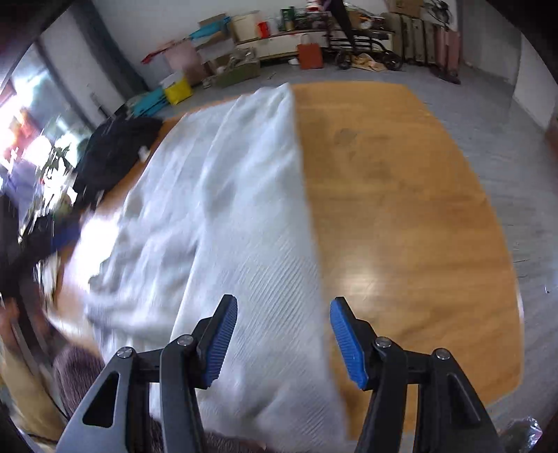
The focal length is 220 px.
Operator: Distance of the surface at (340,331) from the lens (m)?
Robot: 0.097 meters or so.
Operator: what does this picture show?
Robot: A wrist-camera view of black and blue gripper fingers over a wooden table partly covered by a pale, rumpled cloth.
Operator: How far away does the surface at (280,258) sit from the point where this was shot (m)?
Robot: 0.208 meters from the camera.
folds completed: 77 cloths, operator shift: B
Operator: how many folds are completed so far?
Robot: 77 cloths
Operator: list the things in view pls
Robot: Gripper fingers, a pale cloth, a wooden table, a dark item on the table, a grey floor and assorted clutter at the back.
Operator: How far away from the viewer does the surface at (449,286) sit (m)?
Robot: Close to 0.169 meters.
Operator: Need depth of the table at (400,194) from the camera. (in m)
Robot: I'd say 0.232 meters.
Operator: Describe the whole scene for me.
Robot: A pale grey or white cloth is spread over the left part of a shiny brown wooden table, with black gripper fingers with blue edges at the bottom of the view. A dark item lies on the table's far left side. Behind it are a grey floor and a cluttered area with assorted items along the wall.
